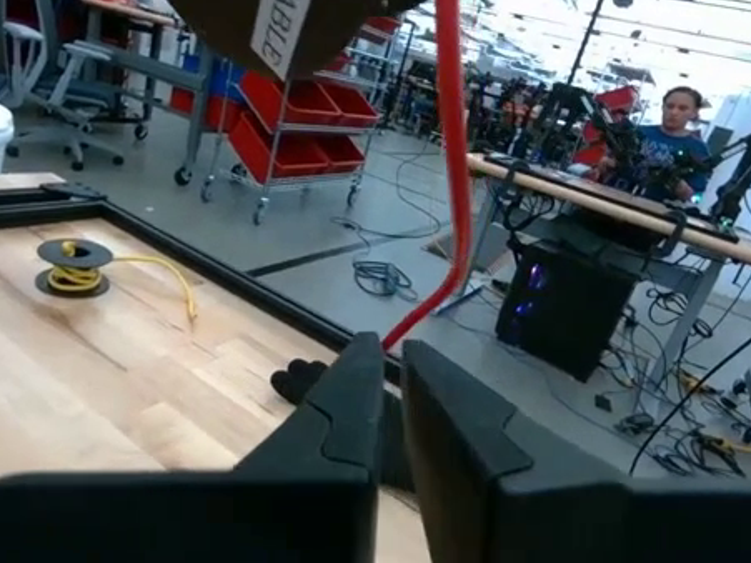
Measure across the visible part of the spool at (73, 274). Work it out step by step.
True span ≈ 6.0 cm
Edges: (72, 297), (75, 239)
Span in pixels = √((75 − 72)² + (297 − 239)²) = 58 px
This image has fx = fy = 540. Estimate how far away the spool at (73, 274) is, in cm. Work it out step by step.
Distance from the camera = focal length × true span ÷ span in pixels = 540 × 6.0 ÷ 58 = 55.9 cm
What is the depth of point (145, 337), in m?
0.481
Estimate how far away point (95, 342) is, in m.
0.457
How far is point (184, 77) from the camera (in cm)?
339.3
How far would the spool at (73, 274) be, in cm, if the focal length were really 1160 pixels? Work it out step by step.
Distance from the camera = focal length × true span ÷ span in pixels = 1160 × 6.0 ÷ 58 = 120.0 cm
